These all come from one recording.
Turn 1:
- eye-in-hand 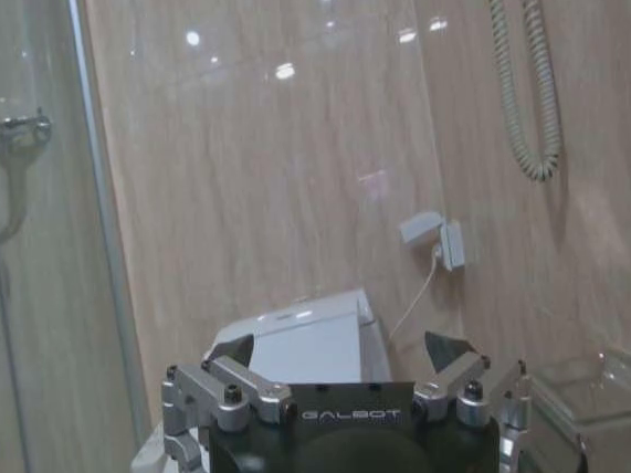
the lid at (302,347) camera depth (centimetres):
76.8
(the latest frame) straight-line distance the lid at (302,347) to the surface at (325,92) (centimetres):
64.9
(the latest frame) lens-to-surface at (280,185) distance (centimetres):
116.3
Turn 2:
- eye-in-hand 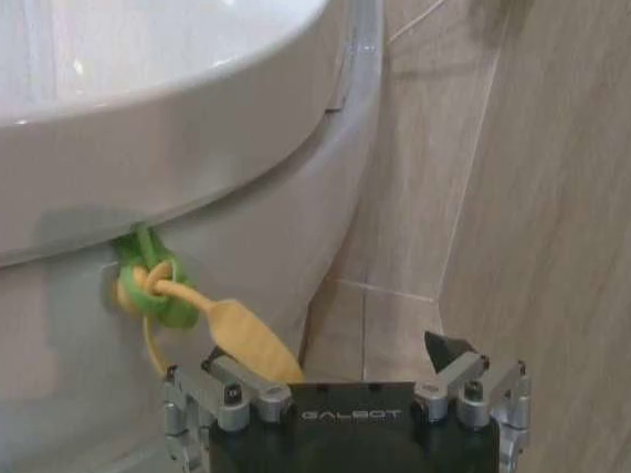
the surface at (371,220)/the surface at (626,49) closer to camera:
surface at (626,49)
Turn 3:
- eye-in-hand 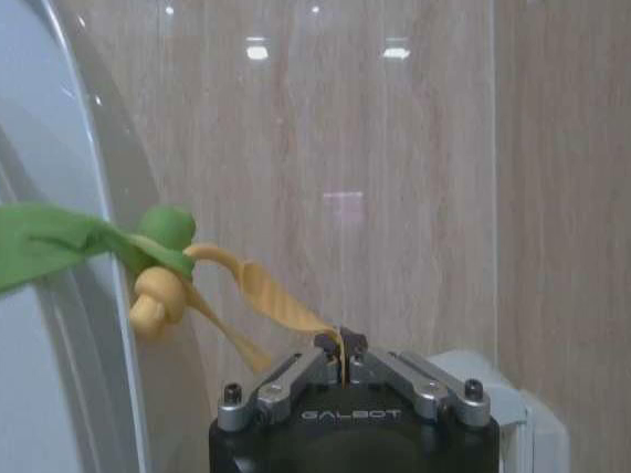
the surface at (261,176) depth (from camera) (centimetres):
51.1
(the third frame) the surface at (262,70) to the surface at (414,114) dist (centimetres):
22.5
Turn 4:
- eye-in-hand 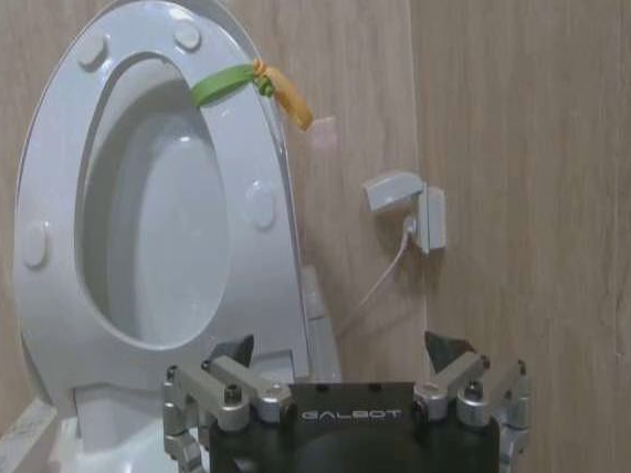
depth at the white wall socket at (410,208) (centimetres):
77.6
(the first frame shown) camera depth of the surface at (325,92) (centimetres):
114.4
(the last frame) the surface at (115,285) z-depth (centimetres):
52.1
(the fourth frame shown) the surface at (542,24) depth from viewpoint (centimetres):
44.0
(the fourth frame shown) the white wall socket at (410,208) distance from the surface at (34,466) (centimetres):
72.1
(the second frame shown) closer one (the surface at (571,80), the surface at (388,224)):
surface at (571,80)
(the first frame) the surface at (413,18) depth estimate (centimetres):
111.2
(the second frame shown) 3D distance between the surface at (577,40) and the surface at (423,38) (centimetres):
25.8
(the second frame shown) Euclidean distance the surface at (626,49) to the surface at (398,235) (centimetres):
44.1
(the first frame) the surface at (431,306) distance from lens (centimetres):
105.9
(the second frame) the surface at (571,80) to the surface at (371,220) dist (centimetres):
39.3
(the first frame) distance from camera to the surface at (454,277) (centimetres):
104.5
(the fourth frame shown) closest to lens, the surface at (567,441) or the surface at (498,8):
surface at (567,441)
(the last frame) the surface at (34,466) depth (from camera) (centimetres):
51.4
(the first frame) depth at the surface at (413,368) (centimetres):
106.6
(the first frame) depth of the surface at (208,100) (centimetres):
119.7
